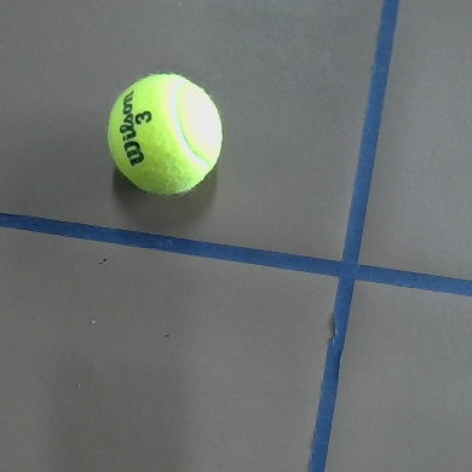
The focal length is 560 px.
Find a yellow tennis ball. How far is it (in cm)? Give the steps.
Position in the image: (163, 118)
Edges: (123, 91), (206, 174)
Size in pixels = √((206 − 123)² + (174 − 91)²) = 117 px
Physical size ≈ 6.5 cm
Distance = focal length × physical size / size in pixels = 560 × 6.5 / 117 = 31.1 cm
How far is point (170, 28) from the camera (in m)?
0.368
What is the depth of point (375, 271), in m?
0.360
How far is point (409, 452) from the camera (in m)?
0.360
